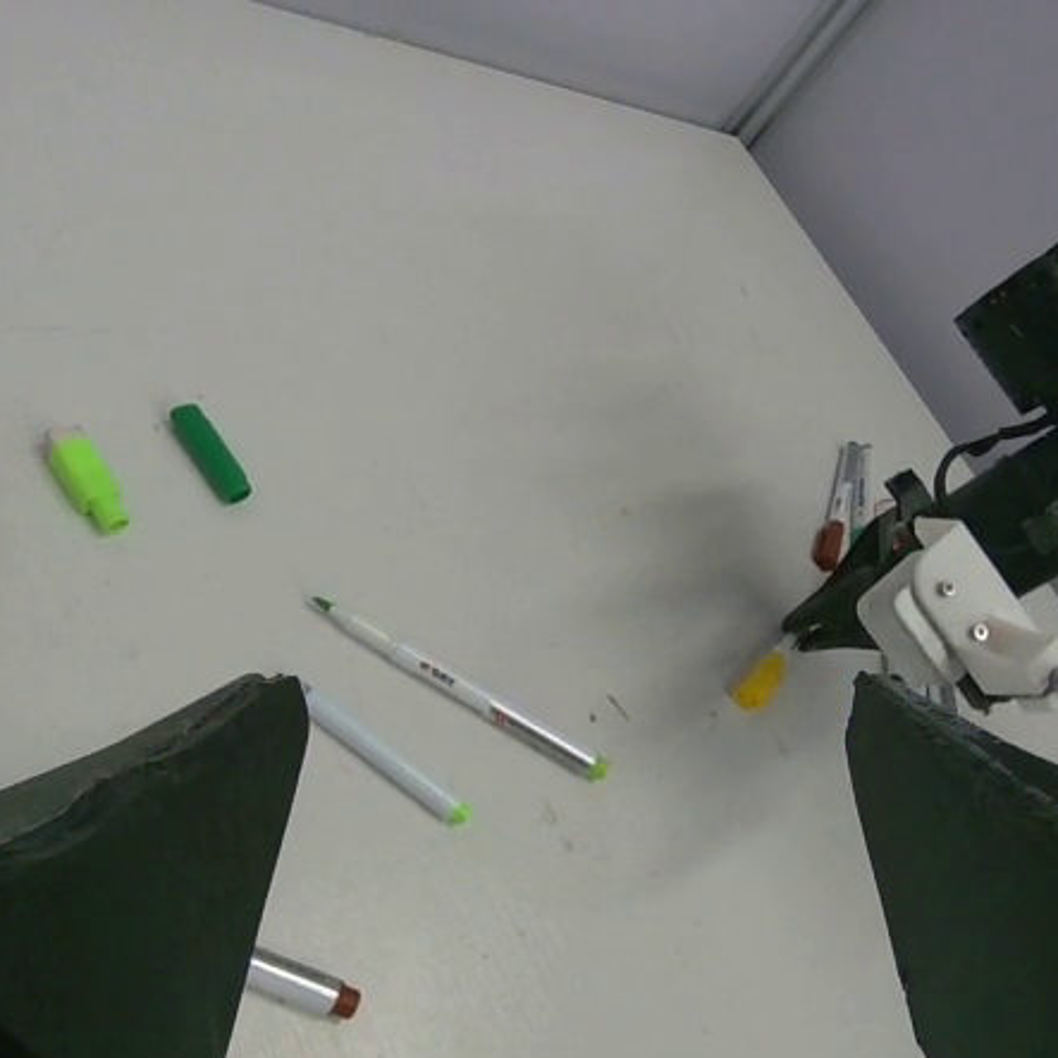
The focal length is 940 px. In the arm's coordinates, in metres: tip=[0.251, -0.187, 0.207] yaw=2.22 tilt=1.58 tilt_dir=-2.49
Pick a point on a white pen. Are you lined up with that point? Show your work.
White pen: pixel (555, 746)
Spot straight below the gripper: (226, 990)
Gap right in the picture ~ 0.103 m
Gap up in the picture ~ 0.111 m
Picture right, in the arm's axes = (cos(yaw), sin(yaw)) = (cos(2.22), sin(2.22)) = (-0.605, 0.797)
Picture up, in the arm's axes = (-sin(yaw), cos(yaw)) = (-0.797, -0.605)
Move = gap right * picture right + gap up * picture up = 0.103 * (-0.605, 0.797) + 0.111 * (-0.797, -0.605) = (-0.151, 0.015) m
Target = tip + move = (0.251, -0.187) + (-0.151, 0.015) = (0.100, -0.172) m
Length of the move = sqrt((-0.151)**2 + 0.015**2) = 0.152 m
Lined up (within 0.02 m)? 0.152 >= 0.02, so no
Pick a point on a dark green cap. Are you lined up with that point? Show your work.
Dark green cap: pixel (199, 435)
Spot straight below the gripper: (226, 990)
Gap right in the picture ~ -0.062 m
Gap up in the picture ~ 0.189 m
Picture right, in the arm's axes = (cos(yaw), sin(yaw)) = (cos(2.22), sin(2.22)) = (-0.605, 0.797)
Picture up, in the arm's axes = (-sin(yaw), cos(yaw)) = (-0.797, -0.605)
Move = gap right * picture right + gap up * picture up = -0.062 * (-0.605, 0.797) + 0.189 * (-0.797, -0.605) = (-0.113, -0.164) m
Target = tip + move = (0.251, -0.187) + (-0.113, -0.164) = (0.138, -0.351) m
Length of the move = sqrt((-0.113)**2 + (-0.164)**2) = 0.199 m
Lined up (within 0.02 m)? 0.199 >= 0.02, so no
